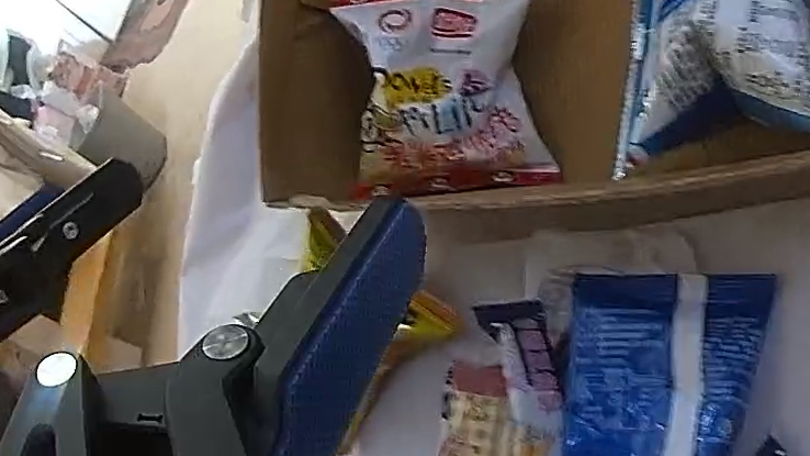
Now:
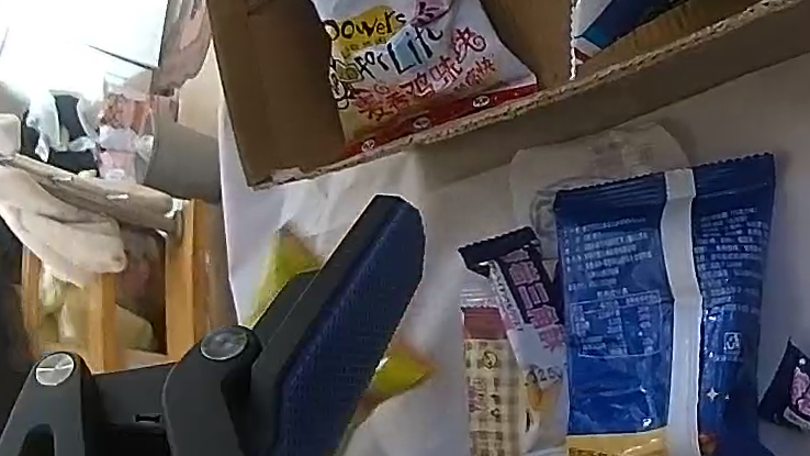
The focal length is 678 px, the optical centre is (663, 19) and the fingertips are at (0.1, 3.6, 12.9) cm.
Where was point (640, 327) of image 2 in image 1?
[639, 404]
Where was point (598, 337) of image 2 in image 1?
[597, 408]
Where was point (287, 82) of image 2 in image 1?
[314, 112]
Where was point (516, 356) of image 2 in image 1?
[514, 413]
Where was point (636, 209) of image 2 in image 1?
[650, 302]
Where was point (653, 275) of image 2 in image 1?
[659, 361]
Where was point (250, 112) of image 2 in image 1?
[276, 131]
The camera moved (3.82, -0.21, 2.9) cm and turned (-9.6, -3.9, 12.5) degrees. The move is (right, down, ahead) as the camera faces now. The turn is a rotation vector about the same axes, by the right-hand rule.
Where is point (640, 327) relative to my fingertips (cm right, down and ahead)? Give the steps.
In image 1: (639, 404)
Lens distortion: too large to triangulate
Estimated depth ≈ 19.2 cm
Right of the camera ≈ -0.7 cm
Down from the camera ≈ 9.4 cm
From the fingertips = (right, down, depth) − fingertips = (-0.7, 9.4, 19.2) − (0.1, 3.6, 12.9) = (-0.8, 5.8, 6.3) cm
Between the fingers? no
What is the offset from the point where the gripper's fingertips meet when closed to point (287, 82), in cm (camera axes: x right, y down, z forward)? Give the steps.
In image 1: (314, 112)
Lens distortion: too large to triangulate
Estimated depth ≈ 28.2 cm
Right of the camera ≈ -17.7 cm
Down from the camera ≈ 3.0 cm
From the fingertips = (right, down, depth) − fingertips = (-17.7, 3.0, 28.2) − (0.1, 3.6, 12.9) = (-17.8, -0.6, 15.3) cm
Between the fingers? no
